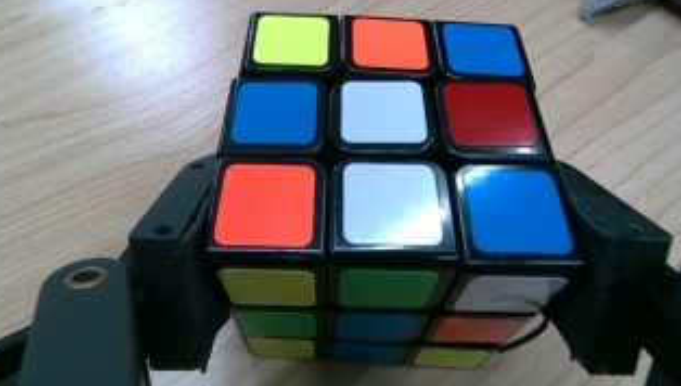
| depth to the puzzle cube at (384, 181) (inches) | 3.1 |
| estimated depth of the point at (118, 76) (inches) | 6.5 |
| the point at (339, 335) to the puzzle cube at (384, 181) dist (inches) | 1.2 |
